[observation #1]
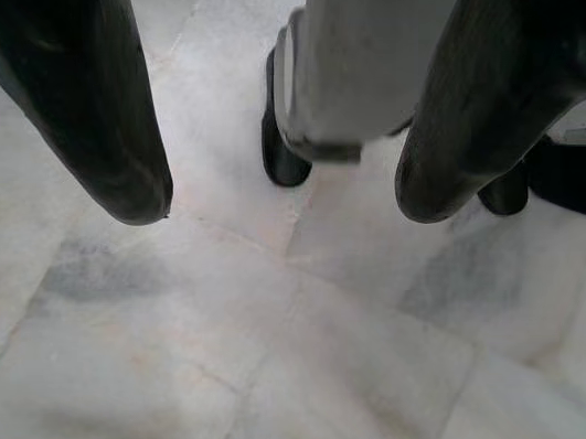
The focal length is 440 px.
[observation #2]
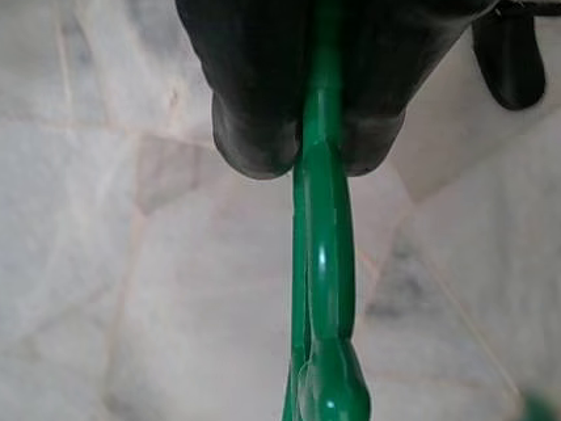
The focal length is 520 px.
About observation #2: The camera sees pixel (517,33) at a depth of fifty-nine centimetres.
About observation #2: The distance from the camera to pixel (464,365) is sixty-two centimetres.
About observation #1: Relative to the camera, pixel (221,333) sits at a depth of fifty-eight centimetres.
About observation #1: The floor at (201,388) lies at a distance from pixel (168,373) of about five centimetres.
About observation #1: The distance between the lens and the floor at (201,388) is fifty-seven centimetres.
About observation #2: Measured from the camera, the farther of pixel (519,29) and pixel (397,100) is pixel (519,29).
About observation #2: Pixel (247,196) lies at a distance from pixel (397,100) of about fifty-five centimetres.
